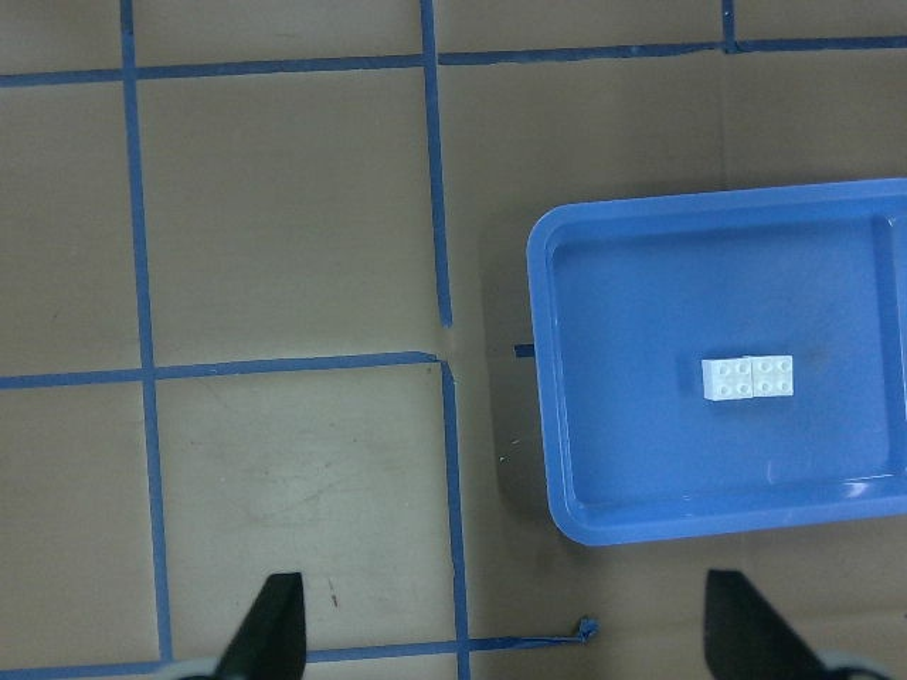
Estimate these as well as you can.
Do you know how wide the block at column 726, row 376 is?
a) 0.037 m b) 0.055 m c) 0.083 m
=> a)
